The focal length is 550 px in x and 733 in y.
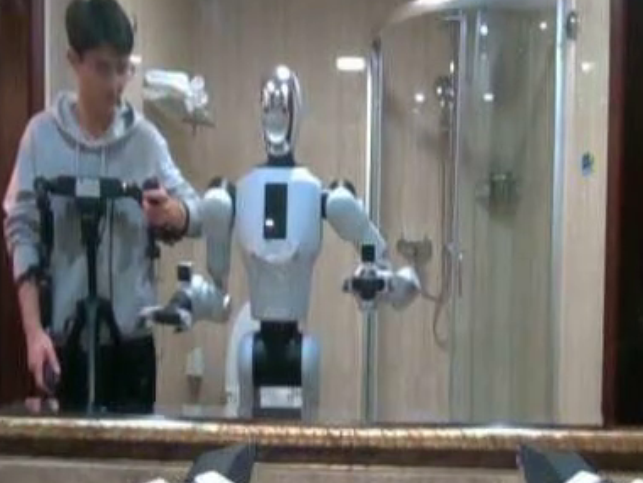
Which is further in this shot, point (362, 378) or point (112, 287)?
point (362, 378)

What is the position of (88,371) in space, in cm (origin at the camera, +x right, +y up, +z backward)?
(-60.5, -25.5, -145.4)

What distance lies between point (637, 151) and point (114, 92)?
1.429 meters

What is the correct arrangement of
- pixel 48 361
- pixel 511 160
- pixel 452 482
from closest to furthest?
1. pixel 452 482
2. pixel 48 361
3. pixel 511 160

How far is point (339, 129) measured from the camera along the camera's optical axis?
2.642 metres

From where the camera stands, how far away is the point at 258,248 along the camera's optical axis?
4.482 ft

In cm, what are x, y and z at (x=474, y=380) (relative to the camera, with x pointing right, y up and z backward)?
(71.1, -47.6, -245.6)

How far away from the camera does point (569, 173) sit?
1.890 metres

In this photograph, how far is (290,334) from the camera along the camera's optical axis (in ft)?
4.534

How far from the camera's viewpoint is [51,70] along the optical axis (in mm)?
1913

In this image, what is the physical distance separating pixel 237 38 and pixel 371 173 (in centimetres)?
80.6

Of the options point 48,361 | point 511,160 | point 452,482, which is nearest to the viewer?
point 452,482

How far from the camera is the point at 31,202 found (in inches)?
57.78

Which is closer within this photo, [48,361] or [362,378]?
[48,361]

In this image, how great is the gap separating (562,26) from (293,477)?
5.842ft

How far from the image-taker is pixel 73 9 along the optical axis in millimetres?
1469

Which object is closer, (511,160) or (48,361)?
(48,361)

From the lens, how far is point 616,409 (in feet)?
4.771

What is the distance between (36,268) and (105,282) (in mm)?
166

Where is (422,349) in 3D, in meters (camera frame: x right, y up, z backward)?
(0.479, -0.378, -2.532)

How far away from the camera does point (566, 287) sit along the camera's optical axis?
6.094ft

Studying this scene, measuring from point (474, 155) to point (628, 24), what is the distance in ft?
3.390

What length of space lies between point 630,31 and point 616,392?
0.756 m
